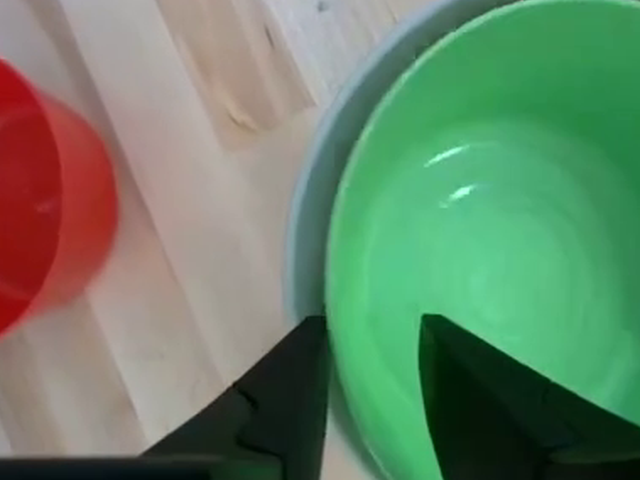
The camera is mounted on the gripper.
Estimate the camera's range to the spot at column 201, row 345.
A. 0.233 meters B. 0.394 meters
A.
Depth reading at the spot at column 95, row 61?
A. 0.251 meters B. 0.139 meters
A.
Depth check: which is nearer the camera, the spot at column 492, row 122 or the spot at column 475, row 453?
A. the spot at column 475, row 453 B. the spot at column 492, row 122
A.
